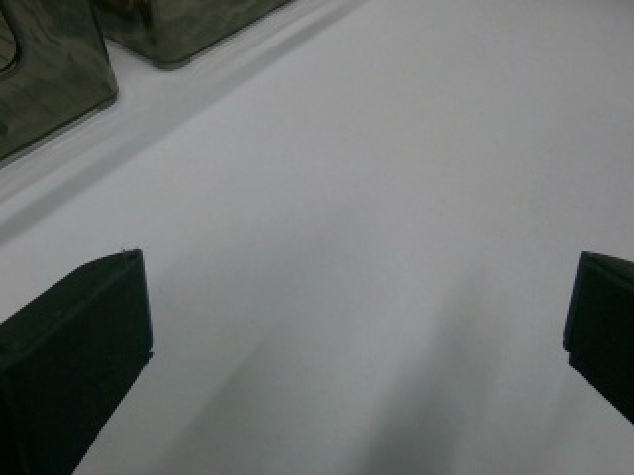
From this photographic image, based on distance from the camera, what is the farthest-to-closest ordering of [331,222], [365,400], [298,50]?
[298,50], [331,222], [365,400]

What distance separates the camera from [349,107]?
0.20 metres

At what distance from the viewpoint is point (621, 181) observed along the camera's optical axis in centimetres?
18.3

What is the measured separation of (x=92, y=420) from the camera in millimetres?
68

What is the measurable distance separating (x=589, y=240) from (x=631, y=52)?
165mm

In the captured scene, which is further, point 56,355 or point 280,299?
point 280,299

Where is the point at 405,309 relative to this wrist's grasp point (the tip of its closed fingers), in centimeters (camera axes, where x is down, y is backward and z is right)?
(1.6, -2.5, 1.8)

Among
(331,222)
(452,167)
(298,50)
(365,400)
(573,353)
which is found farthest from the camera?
(298,50)

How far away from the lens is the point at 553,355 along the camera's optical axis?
0.13 meters

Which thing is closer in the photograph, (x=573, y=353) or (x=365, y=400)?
(x=573, y=353)

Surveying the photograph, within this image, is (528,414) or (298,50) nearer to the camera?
(528,414)

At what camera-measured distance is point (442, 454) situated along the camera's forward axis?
0.11 metres

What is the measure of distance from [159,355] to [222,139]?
0.09 meters

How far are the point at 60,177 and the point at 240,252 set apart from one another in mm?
76

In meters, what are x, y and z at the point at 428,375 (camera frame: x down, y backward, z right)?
(0.040, -0.126, 0.033)

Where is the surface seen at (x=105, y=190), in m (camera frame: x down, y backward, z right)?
(-0.017, -0.158, -0.078)

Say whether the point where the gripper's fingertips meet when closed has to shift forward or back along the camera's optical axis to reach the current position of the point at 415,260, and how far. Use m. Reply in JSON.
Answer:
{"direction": "forward", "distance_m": 0.037}

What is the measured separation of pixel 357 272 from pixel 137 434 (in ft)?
0.26

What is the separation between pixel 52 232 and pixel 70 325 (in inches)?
3.90

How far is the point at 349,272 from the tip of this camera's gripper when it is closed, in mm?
32

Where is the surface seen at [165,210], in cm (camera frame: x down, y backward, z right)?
(-1.0, -15.4, -5.4)

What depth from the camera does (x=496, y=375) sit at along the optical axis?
12.7 cm

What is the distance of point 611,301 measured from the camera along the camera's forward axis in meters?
0.07

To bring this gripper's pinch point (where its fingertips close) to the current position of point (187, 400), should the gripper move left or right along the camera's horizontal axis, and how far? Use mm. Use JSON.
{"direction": "left", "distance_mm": 45}

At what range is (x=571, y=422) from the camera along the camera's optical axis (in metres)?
0.12

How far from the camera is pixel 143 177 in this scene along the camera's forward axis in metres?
0.16

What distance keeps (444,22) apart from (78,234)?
0.23 meters
